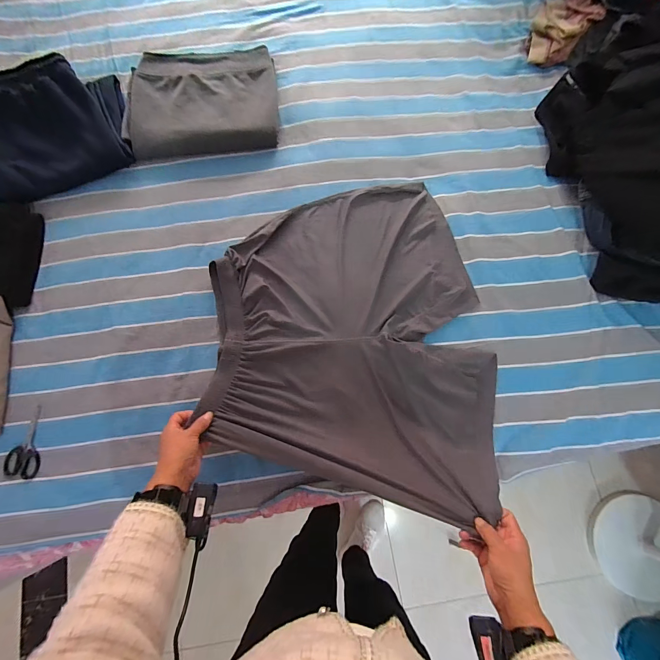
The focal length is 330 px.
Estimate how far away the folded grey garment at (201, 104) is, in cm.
76.0
